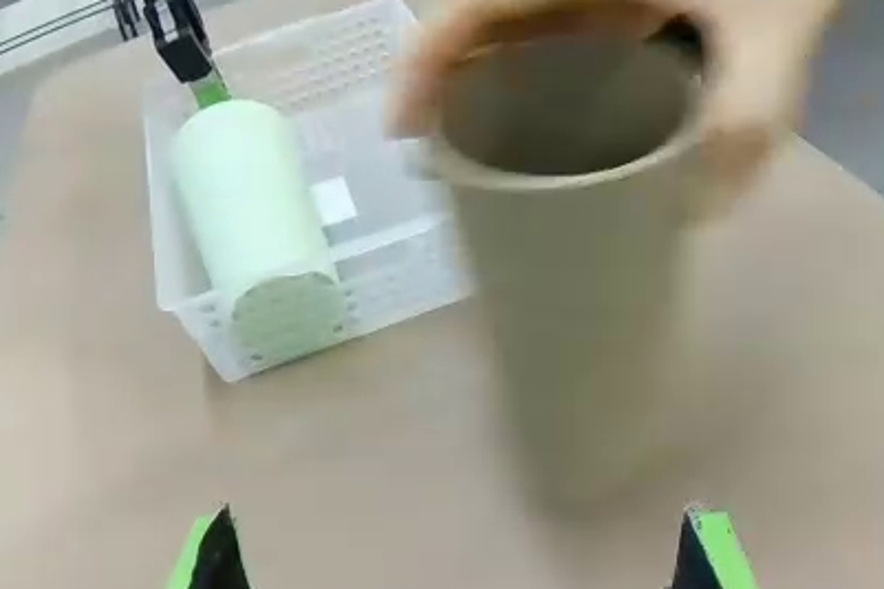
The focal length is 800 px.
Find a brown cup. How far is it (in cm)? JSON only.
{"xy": [574, 294], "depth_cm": 23.0}
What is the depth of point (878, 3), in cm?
255.4
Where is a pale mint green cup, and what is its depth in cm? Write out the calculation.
Position in the image: (256, 212)
Edge pixels: (196, 251), (315, 211)
Span in the image = √((315 − 196)² + (251 − 211)²) = 126 px
Actual span ≈ 7.0 cm
Distance from the camera = focal length × actual span ÷ span in the image = 800 × 7.0 ÷ 126 = 44.4 cm
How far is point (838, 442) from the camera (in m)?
0.343
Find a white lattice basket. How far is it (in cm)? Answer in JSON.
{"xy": [356, 51], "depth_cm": 61.6}
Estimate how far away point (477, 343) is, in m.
0.433
